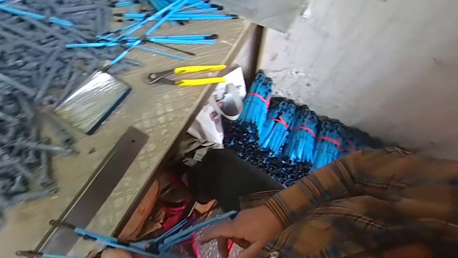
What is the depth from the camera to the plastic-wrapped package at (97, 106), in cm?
44.0
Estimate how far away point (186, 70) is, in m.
0.452
